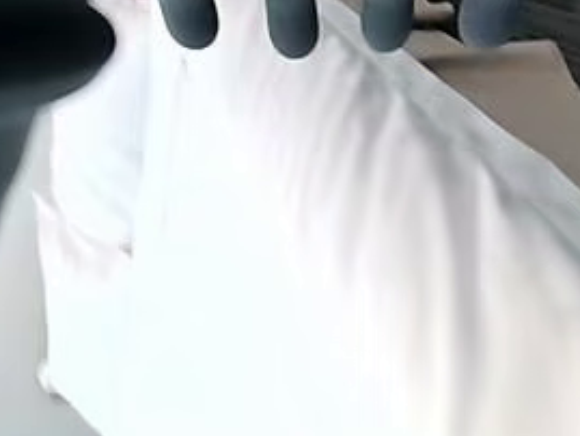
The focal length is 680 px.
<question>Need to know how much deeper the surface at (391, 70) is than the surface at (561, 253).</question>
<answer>Roughly 20.4 cm</answer>
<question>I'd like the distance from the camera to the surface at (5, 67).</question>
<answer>Roughly 6.1 cm</answer>
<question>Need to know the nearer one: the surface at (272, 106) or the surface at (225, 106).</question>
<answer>The surface at (272, 106)</answer>
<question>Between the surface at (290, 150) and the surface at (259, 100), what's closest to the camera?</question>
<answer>The surface at (290, 150)</answer>
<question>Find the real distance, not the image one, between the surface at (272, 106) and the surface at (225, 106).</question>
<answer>Roughly 11.5 cm</answer>
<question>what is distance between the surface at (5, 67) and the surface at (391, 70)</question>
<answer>Roughly 45.1 cm</answer>
